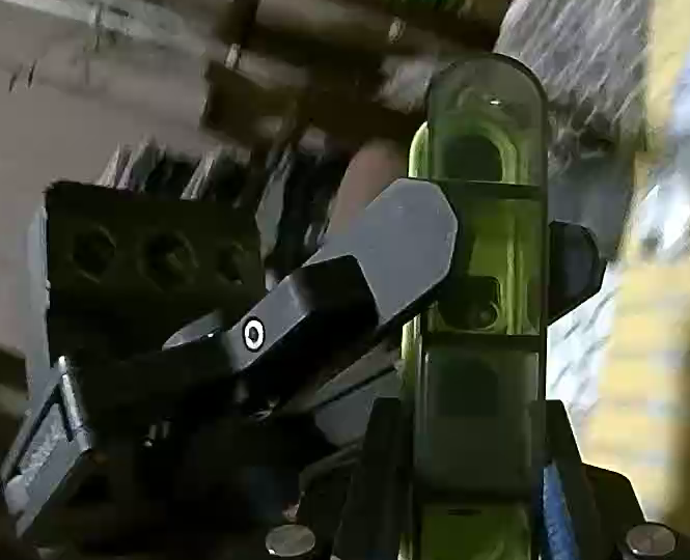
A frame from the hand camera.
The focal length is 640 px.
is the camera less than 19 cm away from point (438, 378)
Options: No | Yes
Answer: Yes
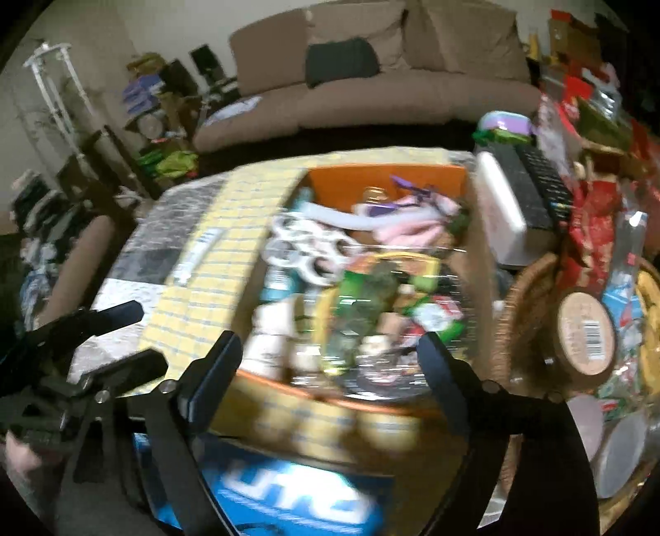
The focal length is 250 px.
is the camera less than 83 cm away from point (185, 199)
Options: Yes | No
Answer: Yes
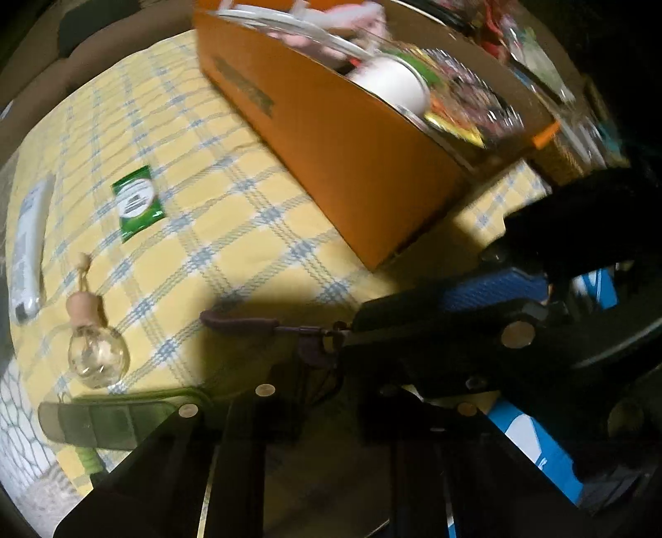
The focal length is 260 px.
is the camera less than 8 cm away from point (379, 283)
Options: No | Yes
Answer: No
